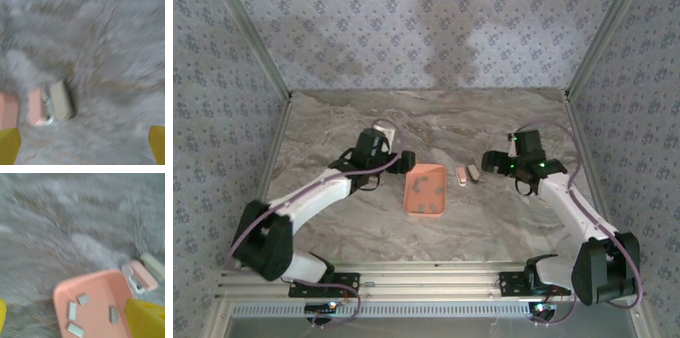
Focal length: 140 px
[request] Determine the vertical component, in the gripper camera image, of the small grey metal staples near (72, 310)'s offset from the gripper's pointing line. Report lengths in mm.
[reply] It's 108 mm down.
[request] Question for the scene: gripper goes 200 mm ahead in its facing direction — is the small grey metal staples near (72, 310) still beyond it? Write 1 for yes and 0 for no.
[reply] 0
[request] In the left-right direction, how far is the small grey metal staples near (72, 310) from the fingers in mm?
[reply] Close to 12 mm to the right.
